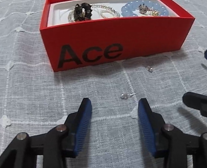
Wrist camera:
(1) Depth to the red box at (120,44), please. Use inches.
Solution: Looks like 5.4 in.
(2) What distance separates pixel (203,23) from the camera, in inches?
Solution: Approximately 9.1 in.
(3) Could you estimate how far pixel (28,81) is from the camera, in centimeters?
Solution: Around 13.6 cm.
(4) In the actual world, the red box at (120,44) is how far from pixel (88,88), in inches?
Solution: About 2.2 in.
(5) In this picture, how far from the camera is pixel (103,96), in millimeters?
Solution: Depth: 134 mm.
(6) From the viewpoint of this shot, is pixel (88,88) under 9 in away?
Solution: yes
